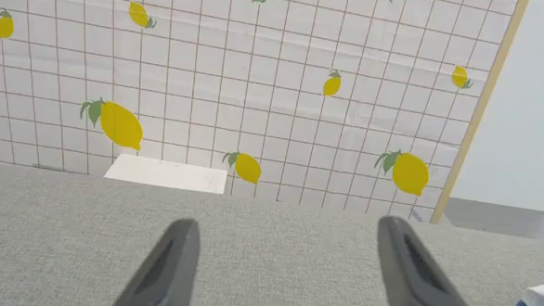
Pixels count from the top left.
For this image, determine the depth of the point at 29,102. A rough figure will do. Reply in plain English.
The depth is 880 mm.

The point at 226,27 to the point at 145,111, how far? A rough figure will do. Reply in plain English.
They're about 226 mm apart.

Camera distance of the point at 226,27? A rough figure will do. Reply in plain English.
Depth: 823 mm.

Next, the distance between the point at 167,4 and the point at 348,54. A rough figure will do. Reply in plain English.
My estimate is 331 mm.

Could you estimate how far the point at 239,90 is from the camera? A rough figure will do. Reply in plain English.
The camera is 870 mm from the point at 239,90.

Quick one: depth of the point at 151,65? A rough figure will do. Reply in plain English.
Around 850 mm.

